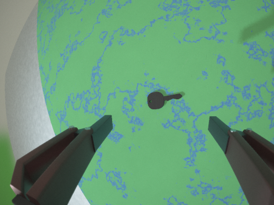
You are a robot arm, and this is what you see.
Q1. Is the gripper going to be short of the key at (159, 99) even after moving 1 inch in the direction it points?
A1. Yes.

